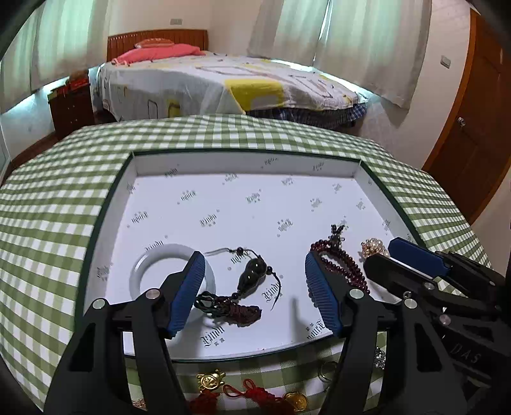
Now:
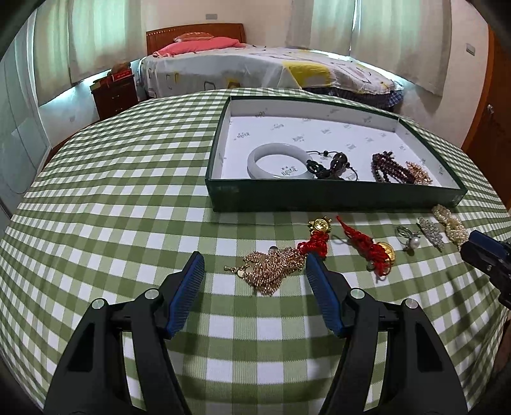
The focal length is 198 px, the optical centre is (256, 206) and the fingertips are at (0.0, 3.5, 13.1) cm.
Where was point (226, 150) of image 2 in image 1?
[116, 247]
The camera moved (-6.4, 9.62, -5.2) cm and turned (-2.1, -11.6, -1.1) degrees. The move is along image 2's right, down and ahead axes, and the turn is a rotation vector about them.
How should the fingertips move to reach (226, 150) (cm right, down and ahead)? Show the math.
In image 1: (116, 247)
Lens distortion: too large to triangulate
Depth by eye ≈ 22.3 cm
Right of the camera ≈ -3.4 cm
Down from the camera ≈ -6.6 cm
From the fingertips = (right, down, depth) - fingertips = (-3.4, -6.6, 22.3) - (0.0, 3.5, 13.1) = (-3.4, -10.1, 9.2) cm
Between the fingers? no
